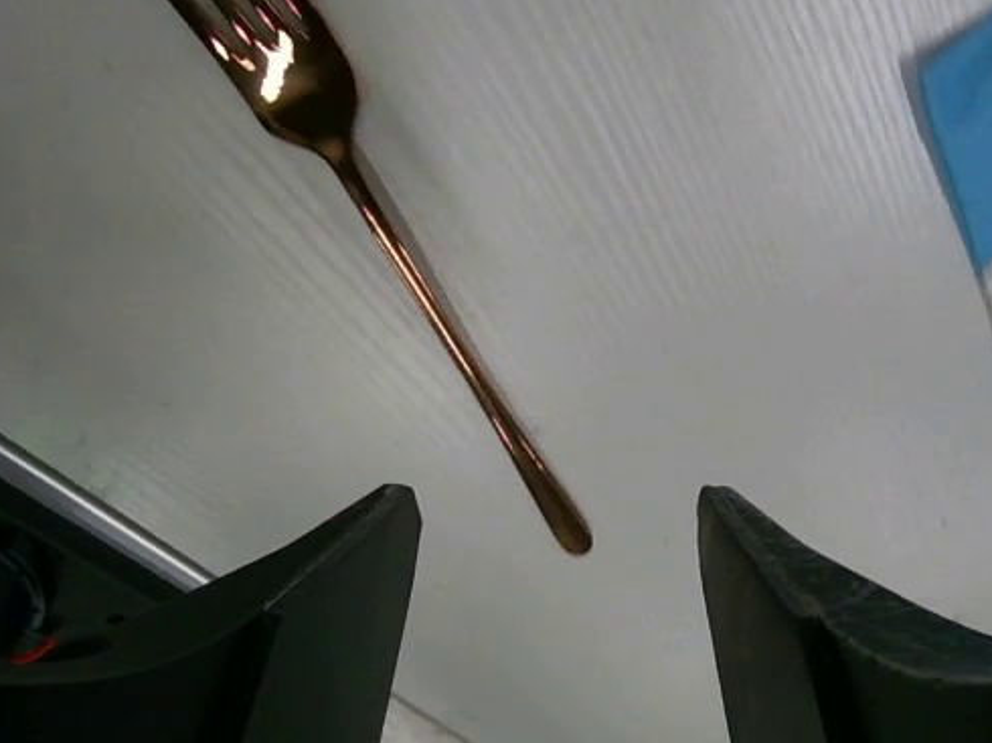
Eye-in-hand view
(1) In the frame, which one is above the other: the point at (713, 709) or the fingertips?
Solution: The fingertips.
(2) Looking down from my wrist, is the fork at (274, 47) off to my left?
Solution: Yes.
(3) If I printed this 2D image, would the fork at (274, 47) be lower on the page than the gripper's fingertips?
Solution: No.
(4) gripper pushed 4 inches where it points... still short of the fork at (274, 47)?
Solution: No.
